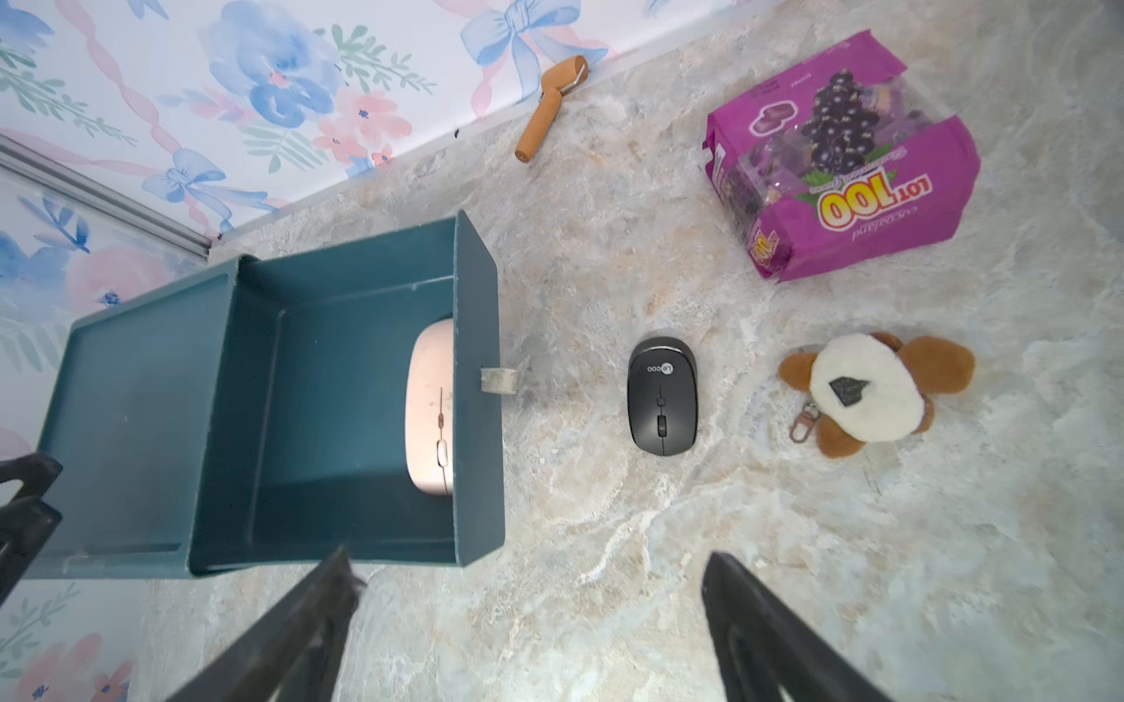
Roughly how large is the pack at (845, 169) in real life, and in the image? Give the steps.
Actual size ≈ 16.9 cm
Edge pixels: (793, 67), (889, 253)
Size in the image = √((889 − 793)² + (253 − 67)²) = 209 px
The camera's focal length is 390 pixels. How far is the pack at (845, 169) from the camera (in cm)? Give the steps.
Depth = focal length × actual size ÷ size in the image = 390 × 16.9 ÷ 209 = 31.5 cm
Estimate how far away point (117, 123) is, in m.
0.526
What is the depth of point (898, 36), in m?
0.382
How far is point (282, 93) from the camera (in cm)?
50.9
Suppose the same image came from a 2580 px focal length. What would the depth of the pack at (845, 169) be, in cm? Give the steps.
Depth = focal length × actual size ÷ size in the image = 2580 × 16.9 ÷ 209 = 208.6 cm
